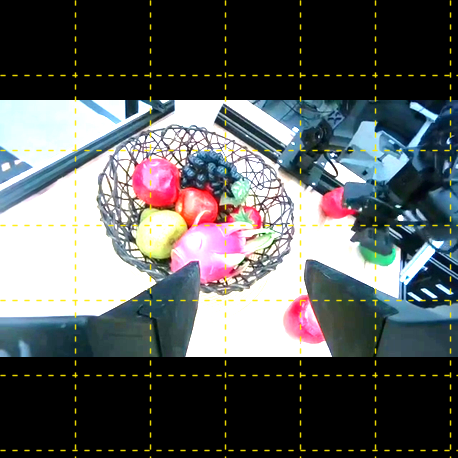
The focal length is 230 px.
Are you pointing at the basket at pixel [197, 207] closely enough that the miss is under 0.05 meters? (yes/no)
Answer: No
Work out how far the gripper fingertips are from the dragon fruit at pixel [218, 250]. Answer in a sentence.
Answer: The fingertips are 0.212 meters from the dragon fruit at pixel [218, 250].
